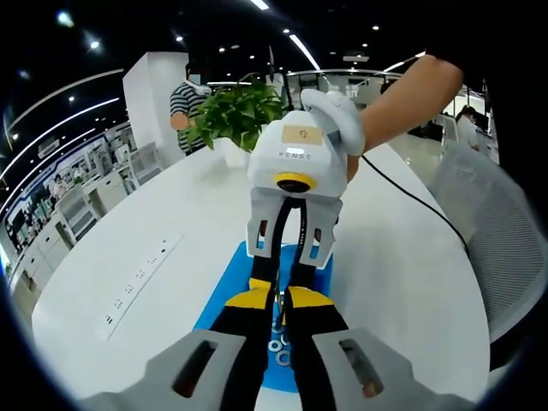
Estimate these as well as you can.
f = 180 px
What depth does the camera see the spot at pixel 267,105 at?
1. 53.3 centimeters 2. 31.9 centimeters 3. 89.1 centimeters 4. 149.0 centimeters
1
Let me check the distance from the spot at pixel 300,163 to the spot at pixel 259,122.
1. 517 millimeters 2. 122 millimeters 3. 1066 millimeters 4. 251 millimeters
1
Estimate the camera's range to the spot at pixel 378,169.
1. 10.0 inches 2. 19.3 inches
2
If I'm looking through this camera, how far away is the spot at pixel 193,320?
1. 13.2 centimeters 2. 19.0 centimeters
2
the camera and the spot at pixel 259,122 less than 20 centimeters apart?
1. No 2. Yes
1
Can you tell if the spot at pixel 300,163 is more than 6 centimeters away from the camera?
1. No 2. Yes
2
